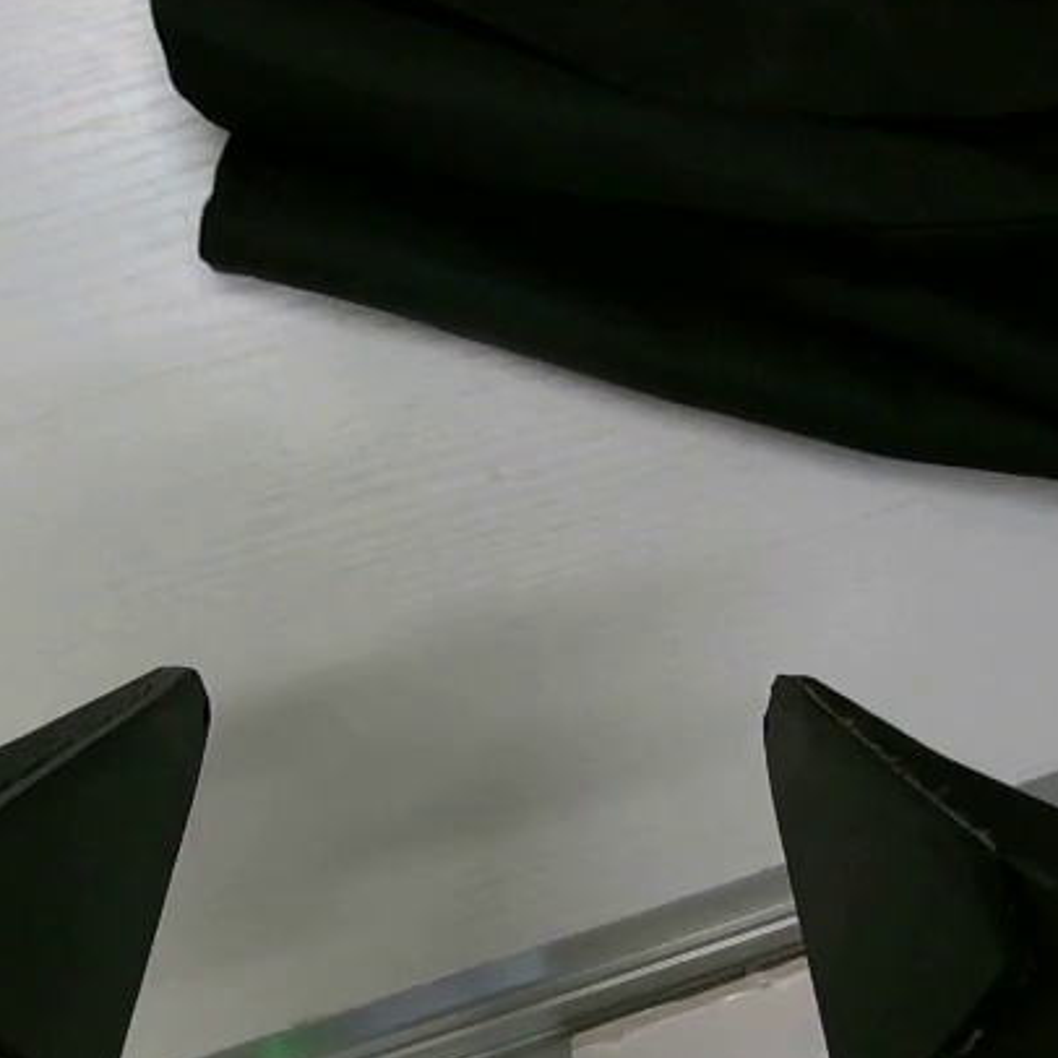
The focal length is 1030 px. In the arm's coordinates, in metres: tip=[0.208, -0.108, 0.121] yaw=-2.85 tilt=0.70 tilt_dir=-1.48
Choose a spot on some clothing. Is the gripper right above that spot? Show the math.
Clothing: at (798, 204)
Going straight down, the gripper lands at: (425, 560)
Error right in the picture ≈ 0.071 m
Error up in the picture ≈ 0.079 m
Picture right, in the arm's axes = (cos(yaw), sin(yaw)) = (cos(-2.85), sin(-2.85)) = (-0.958, -0.287)
Picture up, in the arm's axes = (-sin(yaw), cos(yaw)) = (0.287, -0.958)
Move = error right × picture right + error up × picture up = 0.071 × (-0.958, -0.287) + 0.079 × (0.287, -0.958) = (-0.045, -0.096) m
New position = tip + move = (0.208, -0.108) + (-0.045, -0.096) = (0.163, -0.204) m
Length of the move = √((-0.045)² + (-0.096)²) = 0.106 m
Lined up (within 0.02 m)? 0.106 ≥ 0.02, so no
